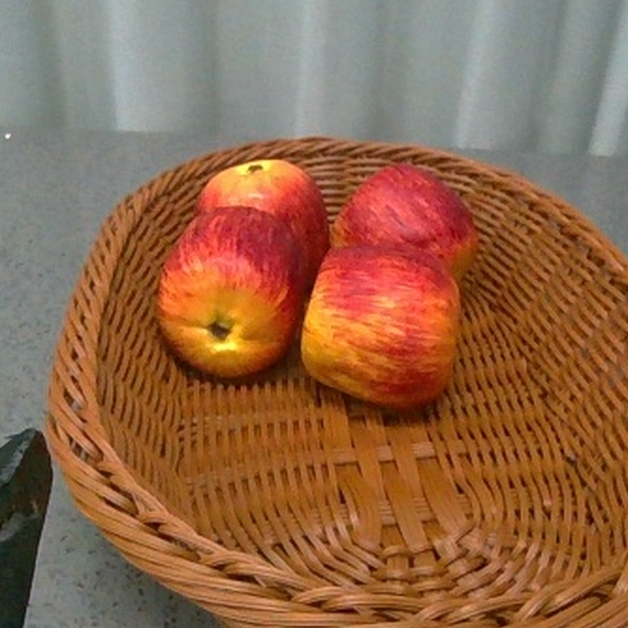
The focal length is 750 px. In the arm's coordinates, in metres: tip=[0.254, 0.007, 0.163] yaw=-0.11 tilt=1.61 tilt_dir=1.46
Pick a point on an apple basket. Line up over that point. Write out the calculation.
Apple basket: at (533, 557)
Going straight down, the gripper lands: below the picture
Gap right in the picture ≈ 0.080 m
Gap up in the picture ≈ 0.102 m
Picture right, in the arm's axes = (cos(yaw), sin(yaw)) = (cos(-0.11), sin(-0.11)) = (0.994, -0.110)
Picture up, in the arm's axes = (-sin(yaw), cos(yaw)) = (0.110, 0.994)
Move = gap right * picture right + gap up * picture up = 0.080 * (0.994, -0.110) + 0.102 * (0.110, 0.994) = (0.091, 0.093) m
New position = tip + move = (0.254, 0.007) + (0.091, 0.093) = (0.345, 0.100) m
Distance to move = sqrt(0.091^2 + 0.093^2) = 0.130 m
Lined up to begin with (within 0.02 m)? 0.130 >= 0.02, so no
